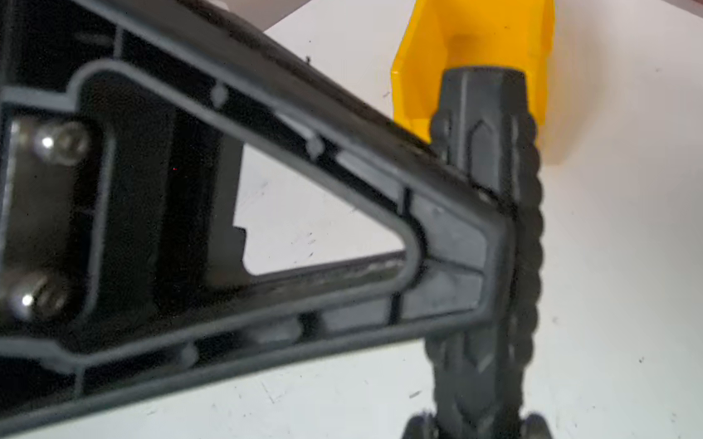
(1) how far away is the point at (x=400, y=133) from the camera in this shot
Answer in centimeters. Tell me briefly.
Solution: From the viewpoint of this photo, the point at (x=400, y=133) is 9.0 centimeters away.
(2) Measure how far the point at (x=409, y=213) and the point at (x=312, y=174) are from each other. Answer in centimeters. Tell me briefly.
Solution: From the point at (x=409, y=213) to the point at (x=312, y=174) it is 1.6 centimeters.
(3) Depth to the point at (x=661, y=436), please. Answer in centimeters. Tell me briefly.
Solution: Measured from the camera, the point at (x=661, y=436) is 32.7 centimeters away.
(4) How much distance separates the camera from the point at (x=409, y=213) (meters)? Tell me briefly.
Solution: The z-distance from the camera to the point at (x=409, y=213) is 0.085 meters.
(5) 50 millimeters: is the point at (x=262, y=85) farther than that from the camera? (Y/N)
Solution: Y
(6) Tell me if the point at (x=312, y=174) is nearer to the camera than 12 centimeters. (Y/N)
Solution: Y
